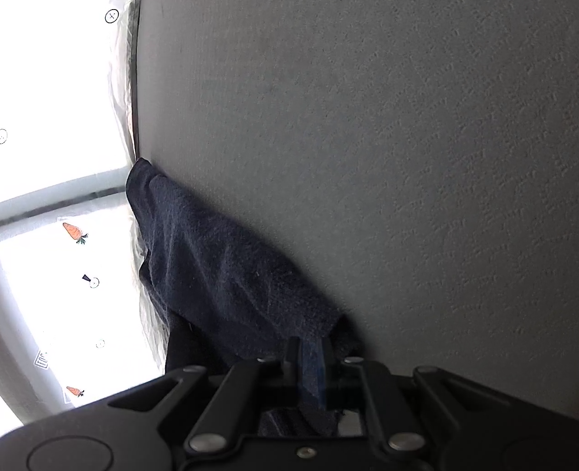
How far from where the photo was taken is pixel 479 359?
0.123 meters

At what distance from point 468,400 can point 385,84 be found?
127 millimetres

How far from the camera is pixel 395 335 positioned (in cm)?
16.5

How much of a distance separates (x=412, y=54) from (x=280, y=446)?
14.1 centimetres

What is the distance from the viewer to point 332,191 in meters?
0.182

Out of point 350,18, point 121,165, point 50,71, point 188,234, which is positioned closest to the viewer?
point 350,18

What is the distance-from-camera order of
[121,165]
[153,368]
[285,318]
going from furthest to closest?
[153,368] → [121,165] → [285,318]

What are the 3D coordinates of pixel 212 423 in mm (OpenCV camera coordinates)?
(-16, 38, 60)

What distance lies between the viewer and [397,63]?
0.127 meters

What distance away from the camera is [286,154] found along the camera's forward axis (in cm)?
21.1

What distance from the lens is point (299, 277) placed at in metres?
0.223

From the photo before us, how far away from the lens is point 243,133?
0.824 feet

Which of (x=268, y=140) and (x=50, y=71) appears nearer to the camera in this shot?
(x=268, y=140)

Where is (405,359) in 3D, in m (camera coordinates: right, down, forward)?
(0.061, 0.064, 0.163)

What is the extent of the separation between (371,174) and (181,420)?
0.130 metres

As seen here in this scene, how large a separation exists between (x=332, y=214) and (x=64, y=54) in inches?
24.04

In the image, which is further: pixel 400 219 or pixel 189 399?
pixel 400 219

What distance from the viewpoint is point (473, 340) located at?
12.5cm

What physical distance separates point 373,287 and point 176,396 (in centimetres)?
12.5

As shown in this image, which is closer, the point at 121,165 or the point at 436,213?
the point at 436,213

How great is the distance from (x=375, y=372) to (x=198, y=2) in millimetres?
353

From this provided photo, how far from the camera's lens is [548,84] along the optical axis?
7.7 centimetres

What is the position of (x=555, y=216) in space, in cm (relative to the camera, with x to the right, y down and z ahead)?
(8.7, -0.8, 8.7)
